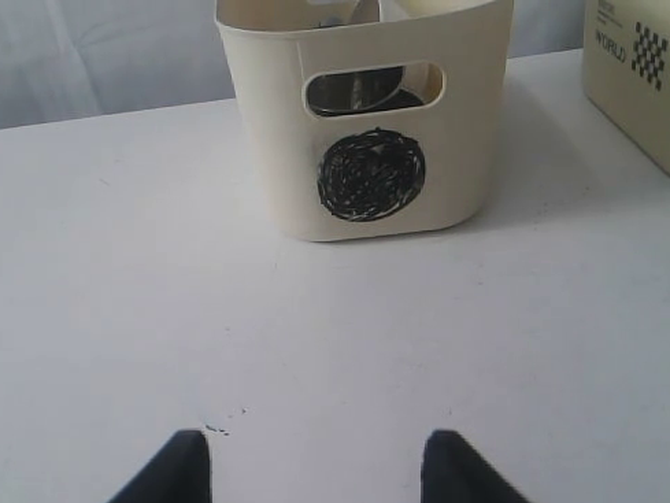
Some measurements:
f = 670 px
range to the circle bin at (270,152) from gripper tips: 29.0 cm
